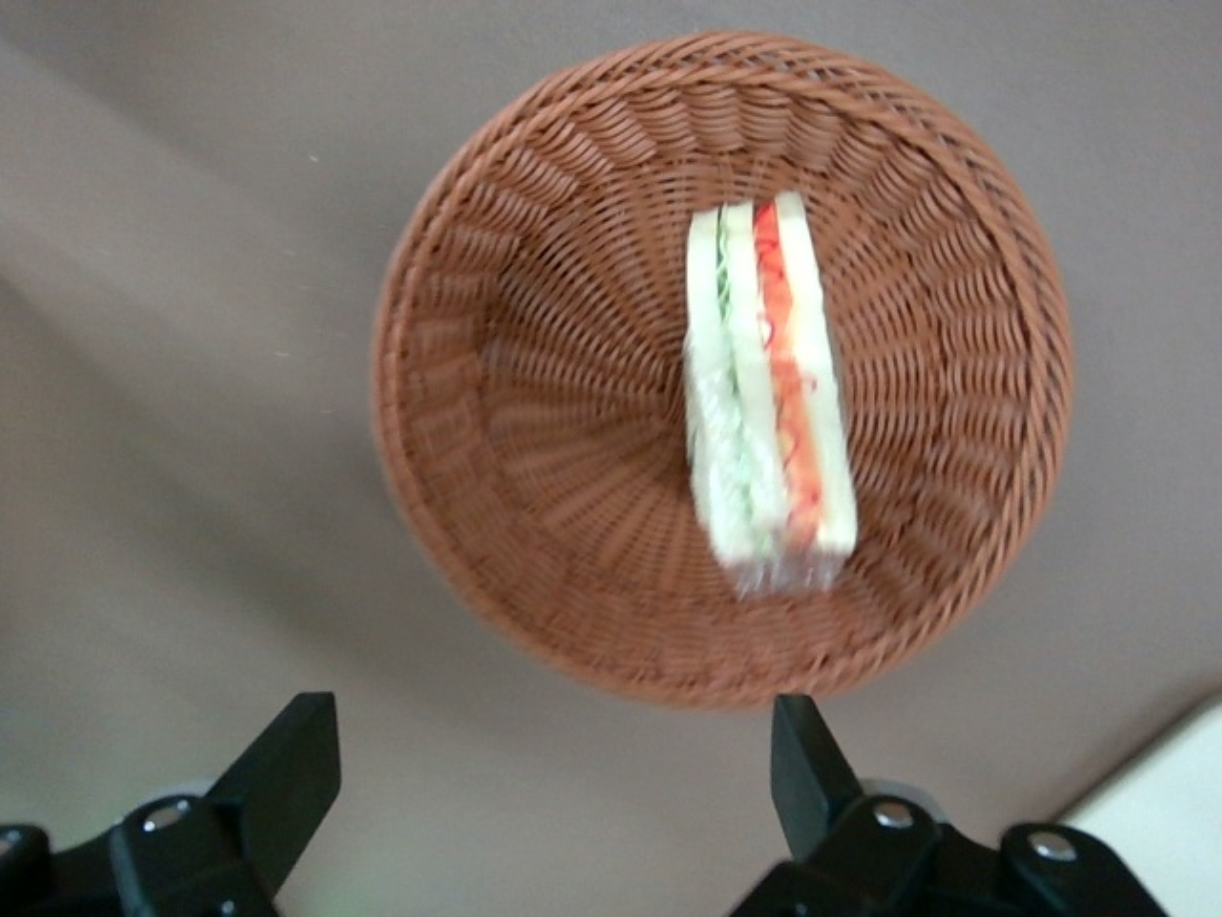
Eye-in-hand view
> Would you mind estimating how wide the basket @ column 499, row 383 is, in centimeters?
Maybe 28.7 cm.
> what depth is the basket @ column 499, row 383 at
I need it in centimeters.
About 36.7 cm.
